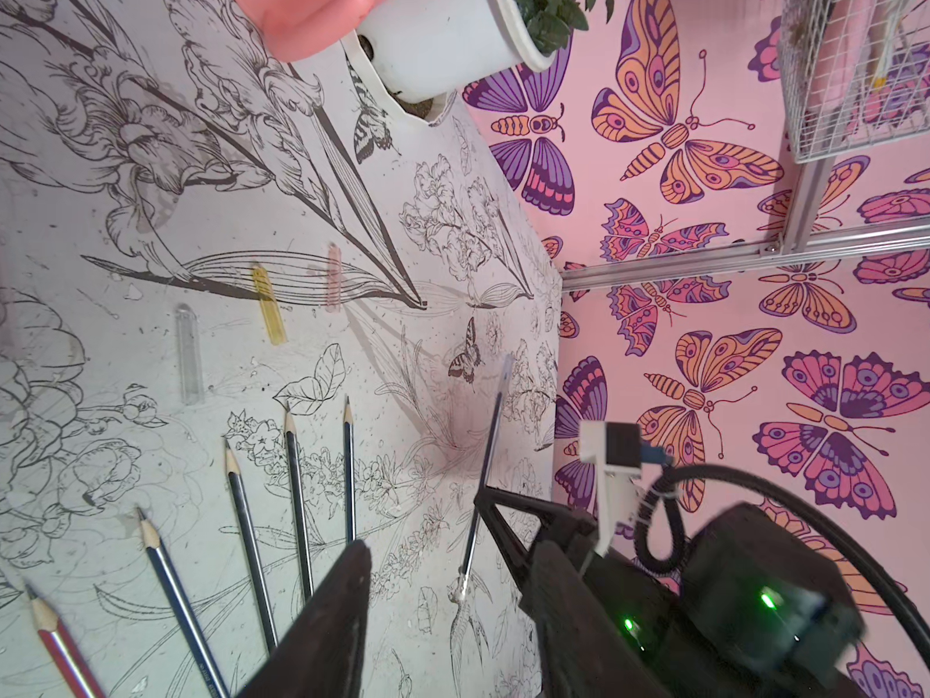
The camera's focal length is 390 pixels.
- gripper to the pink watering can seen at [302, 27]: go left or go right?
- Left.
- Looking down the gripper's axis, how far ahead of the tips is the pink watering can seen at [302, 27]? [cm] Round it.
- 22 cm.
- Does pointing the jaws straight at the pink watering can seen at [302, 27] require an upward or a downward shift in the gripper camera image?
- Up.
